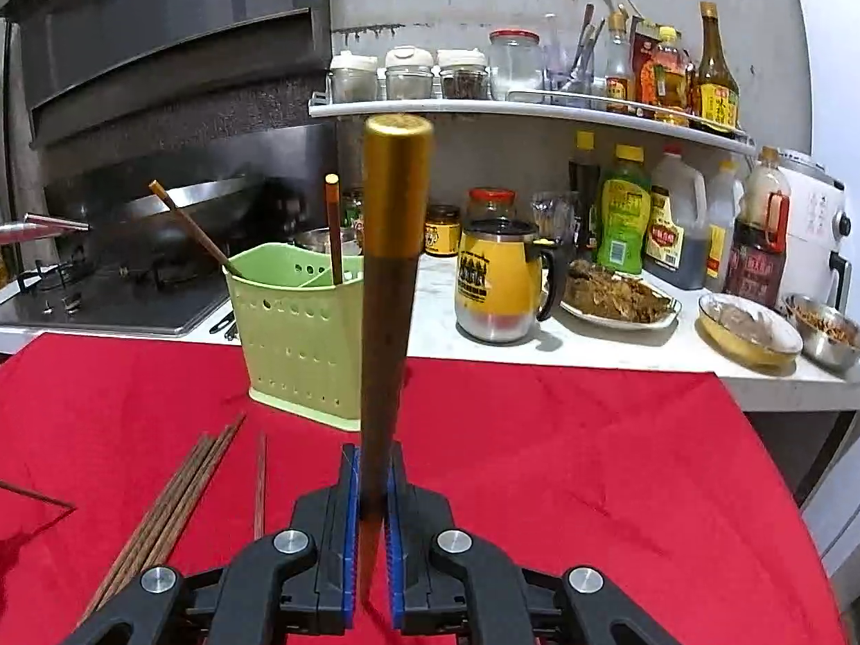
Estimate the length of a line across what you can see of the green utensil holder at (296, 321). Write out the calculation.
Actual size ~ 15.9 cm
Edges: (291, 412), (295, 247)
Size in pixels = sqrt((295 - 291)**2 + (412 - 247)**2) = 165 px
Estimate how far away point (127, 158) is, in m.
0.857
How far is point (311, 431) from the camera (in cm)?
36.3
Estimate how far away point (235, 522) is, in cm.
27.8
